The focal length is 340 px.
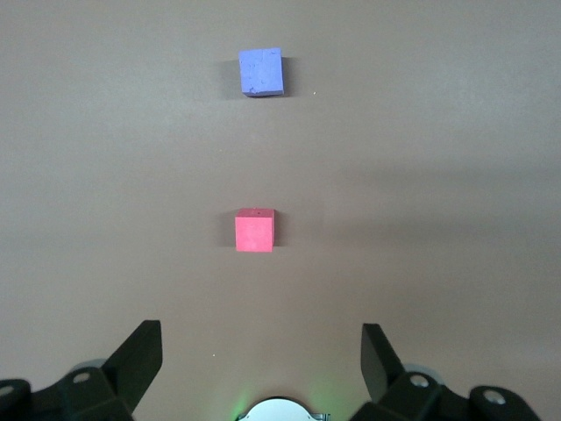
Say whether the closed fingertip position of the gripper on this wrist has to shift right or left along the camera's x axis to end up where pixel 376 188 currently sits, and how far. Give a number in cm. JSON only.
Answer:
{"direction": "right", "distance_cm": 17.2}

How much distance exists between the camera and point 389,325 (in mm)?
651

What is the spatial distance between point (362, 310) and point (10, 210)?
2.228 feet

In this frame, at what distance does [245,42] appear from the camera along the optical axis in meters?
0.540

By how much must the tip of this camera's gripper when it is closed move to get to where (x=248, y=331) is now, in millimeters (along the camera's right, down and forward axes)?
(-58, 166, 498)

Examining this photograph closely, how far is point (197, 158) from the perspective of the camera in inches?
23.05

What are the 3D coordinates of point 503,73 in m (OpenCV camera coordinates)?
(0.353, -0.226, 0.540)

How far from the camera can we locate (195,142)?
579 mm

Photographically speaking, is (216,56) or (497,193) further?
(497,193)

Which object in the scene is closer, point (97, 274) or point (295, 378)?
point (97, 274)

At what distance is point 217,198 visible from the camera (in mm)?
601

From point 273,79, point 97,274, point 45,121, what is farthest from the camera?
point 97,274

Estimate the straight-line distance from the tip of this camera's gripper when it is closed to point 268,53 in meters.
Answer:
0.439

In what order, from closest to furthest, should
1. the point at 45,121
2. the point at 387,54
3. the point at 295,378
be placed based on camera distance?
the point at 387,54 → the point at 45,121 → the point at 295,378

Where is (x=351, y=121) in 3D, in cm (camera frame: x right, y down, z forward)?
(11.4, -15.4, 56.4)

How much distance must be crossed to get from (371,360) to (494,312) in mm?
634

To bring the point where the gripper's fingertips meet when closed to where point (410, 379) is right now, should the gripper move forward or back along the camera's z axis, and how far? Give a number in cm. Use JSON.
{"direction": "back", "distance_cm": 5.8}

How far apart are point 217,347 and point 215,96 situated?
0.475 metres

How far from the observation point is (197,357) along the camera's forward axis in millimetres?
681

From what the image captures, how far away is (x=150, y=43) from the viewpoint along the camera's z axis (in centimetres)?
54.3

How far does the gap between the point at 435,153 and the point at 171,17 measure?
0.483 metres

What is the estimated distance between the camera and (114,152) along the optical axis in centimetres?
58.7

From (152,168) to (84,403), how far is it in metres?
0.547

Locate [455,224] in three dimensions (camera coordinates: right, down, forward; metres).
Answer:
(0.306, 0.019, 0.600)

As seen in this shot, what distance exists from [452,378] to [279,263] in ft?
1.390

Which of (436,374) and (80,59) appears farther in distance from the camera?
(436,374)

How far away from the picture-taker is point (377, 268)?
2.046 feet
